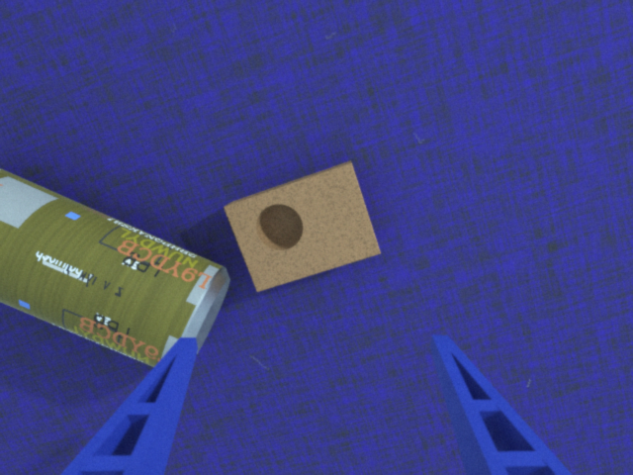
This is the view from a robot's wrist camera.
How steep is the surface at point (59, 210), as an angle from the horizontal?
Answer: Around 74°.
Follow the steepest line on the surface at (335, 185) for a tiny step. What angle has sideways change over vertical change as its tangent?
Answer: Around 90°.
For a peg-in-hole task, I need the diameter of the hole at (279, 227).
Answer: Around 22 millimetres.
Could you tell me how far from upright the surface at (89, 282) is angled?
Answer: Around 68°.
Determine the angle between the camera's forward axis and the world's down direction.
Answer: Around 14°.
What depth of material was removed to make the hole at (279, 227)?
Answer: Around 12 millimetres.
